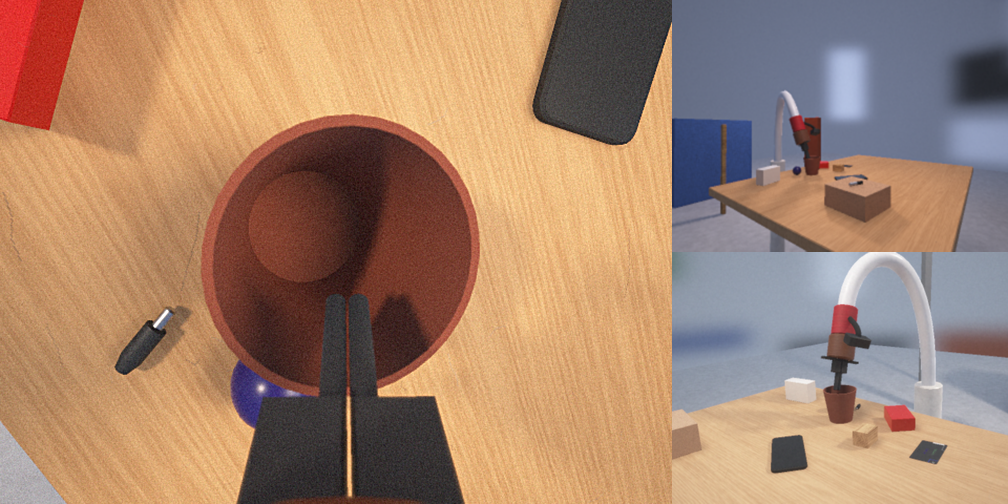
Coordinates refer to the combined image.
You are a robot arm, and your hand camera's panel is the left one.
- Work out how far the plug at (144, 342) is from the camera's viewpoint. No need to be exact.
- 18 centimetres
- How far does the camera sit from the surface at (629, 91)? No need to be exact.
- 22 centimetres
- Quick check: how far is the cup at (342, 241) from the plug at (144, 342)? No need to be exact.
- 10 centimetres
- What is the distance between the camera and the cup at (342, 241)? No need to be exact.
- 20 centimetres
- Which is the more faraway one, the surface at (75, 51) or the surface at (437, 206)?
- the surface at (75, 51)
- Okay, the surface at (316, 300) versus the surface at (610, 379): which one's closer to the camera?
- the surface at (316, 300)
